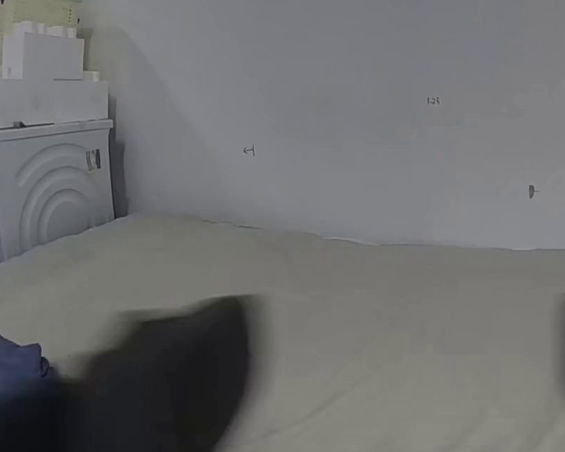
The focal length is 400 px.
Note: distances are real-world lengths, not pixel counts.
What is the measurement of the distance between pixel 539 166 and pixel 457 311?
635 mm

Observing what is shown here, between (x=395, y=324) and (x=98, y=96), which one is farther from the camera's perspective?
(x=98, y=96)

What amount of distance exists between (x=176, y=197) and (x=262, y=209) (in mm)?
386

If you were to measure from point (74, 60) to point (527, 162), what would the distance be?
5.433 feet

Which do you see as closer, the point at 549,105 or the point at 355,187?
the point at 549,105

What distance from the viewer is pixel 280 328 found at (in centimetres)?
79.9

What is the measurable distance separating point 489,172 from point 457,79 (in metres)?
0.320

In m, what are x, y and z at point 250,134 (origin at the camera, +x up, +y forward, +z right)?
(0.319, 1.419, -0.122)

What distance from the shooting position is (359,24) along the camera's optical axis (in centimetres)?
116.6

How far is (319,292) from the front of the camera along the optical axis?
3.070 ft

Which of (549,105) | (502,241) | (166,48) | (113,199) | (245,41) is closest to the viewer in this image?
(549,105)

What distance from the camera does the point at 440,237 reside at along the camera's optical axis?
125.4cm

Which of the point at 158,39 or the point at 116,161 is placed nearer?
the point at 158,39

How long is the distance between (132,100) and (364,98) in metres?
0.987

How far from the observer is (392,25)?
112.6cm

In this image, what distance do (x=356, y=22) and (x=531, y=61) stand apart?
592 millimetres

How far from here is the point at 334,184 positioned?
1.343 meters

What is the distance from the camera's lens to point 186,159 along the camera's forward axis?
1.554 metres

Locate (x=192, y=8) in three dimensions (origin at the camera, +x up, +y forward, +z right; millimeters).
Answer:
(798, 1391, -395)

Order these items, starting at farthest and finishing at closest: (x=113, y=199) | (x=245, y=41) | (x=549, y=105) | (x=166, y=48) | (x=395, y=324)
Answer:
(x=113, y=199) → (x=166, y=48) → (x=245, y=41) → (x=549, y=105) → (x=395, y=324)

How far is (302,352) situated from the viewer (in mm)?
716

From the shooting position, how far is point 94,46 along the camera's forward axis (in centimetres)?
163.6

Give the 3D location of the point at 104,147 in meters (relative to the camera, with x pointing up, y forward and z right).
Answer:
(0.270, 1.526, -0.727)
